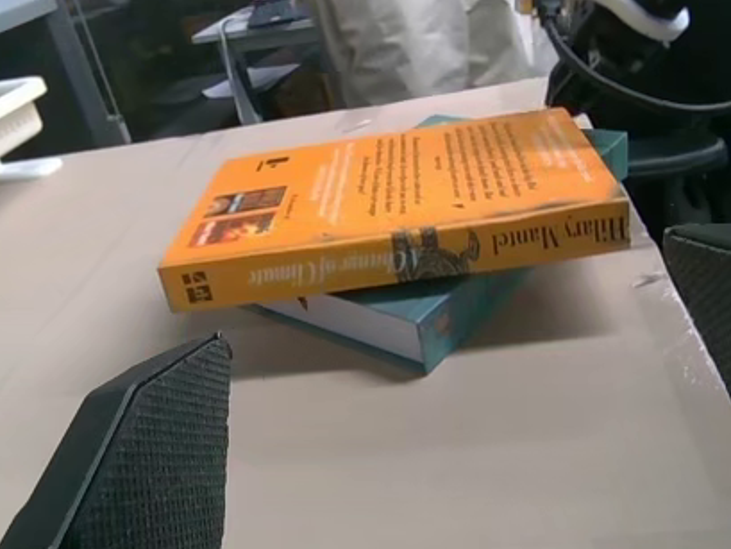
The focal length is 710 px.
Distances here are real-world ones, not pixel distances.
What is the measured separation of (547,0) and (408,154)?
0.414ft

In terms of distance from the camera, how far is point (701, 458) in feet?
0.909

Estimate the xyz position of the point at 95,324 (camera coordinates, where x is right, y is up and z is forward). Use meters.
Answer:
(-0.158, -0.029, 0.414)

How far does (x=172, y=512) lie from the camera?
3.18 inches

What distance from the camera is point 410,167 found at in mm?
401

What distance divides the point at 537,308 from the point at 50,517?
33.2cm

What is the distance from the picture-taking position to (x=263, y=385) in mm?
326

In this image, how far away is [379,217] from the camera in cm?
34.8

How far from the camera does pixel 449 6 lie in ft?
2.964

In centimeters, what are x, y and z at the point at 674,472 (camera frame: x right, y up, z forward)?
(12.2, -7.8, 27.3)

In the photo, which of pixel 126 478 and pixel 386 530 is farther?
pixel 386 530

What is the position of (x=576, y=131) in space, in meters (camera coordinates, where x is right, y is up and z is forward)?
(0.119, 0.081, 0.396)

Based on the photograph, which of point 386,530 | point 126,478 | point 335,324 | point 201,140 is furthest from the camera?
point 201,140

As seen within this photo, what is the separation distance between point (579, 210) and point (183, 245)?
0.631 ft

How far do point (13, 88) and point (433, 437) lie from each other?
1.896 feet

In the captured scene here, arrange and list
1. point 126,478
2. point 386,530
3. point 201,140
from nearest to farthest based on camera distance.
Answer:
point 126,478
point 386,530
point 201,140

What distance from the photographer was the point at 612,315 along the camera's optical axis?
1.193 feet

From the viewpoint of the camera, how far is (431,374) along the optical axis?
1.088 ft

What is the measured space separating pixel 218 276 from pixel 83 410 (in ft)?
0.865

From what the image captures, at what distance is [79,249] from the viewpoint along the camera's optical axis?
0.515m

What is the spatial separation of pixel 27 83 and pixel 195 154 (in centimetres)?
17.9

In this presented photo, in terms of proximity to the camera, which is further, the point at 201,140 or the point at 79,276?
the point at 201,140

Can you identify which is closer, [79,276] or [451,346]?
[451,346]
